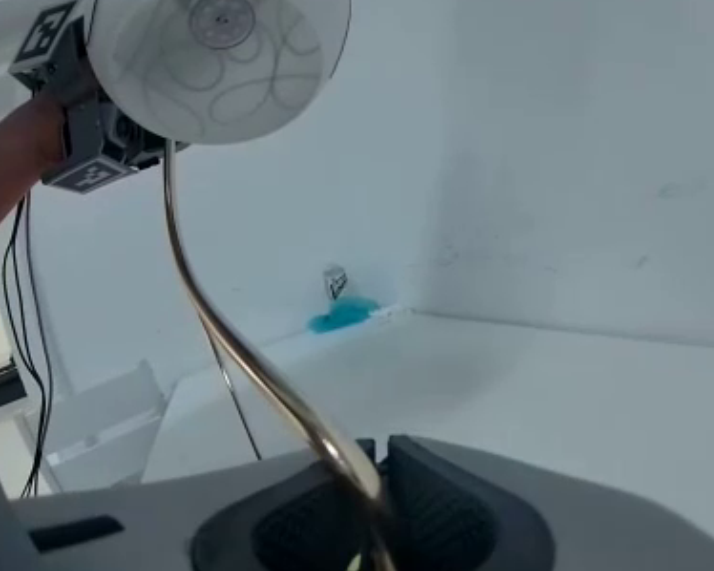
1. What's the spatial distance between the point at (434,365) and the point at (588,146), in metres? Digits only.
0.368
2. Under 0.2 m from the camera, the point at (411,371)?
nope
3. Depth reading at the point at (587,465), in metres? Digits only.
0.154
